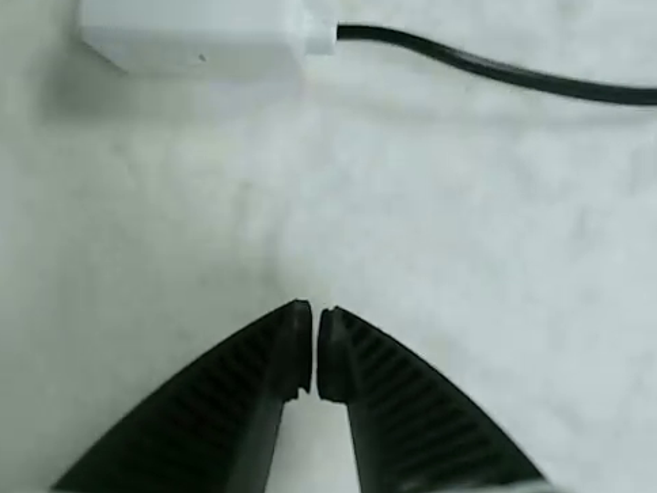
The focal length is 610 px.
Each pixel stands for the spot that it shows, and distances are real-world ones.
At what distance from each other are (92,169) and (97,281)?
2.7 centimetres

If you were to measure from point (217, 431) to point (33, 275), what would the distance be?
70 millimetres

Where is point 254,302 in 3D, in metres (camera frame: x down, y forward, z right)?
(0.012, 0.137, -0.016)

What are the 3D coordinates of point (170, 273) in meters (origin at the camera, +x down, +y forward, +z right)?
(0.006, 0.139, -0.035)

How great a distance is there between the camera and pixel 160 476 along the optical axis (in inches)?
3.36

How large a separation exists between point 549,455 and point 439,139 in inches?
2.94

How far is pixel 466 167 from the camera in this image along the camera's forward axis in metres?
0.143

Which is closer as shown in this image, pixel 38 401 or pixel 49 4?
pixel 38 401

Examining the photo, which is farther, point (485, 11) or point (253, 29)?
point (485, 11)

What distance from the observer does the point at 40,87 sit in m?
0.149

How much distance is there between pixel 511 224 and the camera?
5.50 inches

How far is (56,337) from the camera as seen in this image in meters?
0.137

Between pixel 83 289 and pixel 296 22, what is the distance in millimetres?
75

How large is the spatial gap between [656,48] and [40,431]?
16.7cm

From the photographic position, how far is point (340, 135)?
14.5cm

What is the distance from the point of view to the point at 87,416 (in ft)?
0.436

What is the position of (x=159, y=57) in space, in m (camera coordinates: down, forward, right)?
(-0.042, 0.138, -0.038)

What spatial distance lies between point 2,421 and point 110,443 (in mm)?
57

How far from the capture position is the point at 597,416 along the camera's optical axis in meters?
0.131

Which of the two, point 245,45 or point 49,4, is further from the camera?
point 49,4

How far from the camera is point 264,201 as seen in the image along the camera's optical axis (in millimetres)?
142
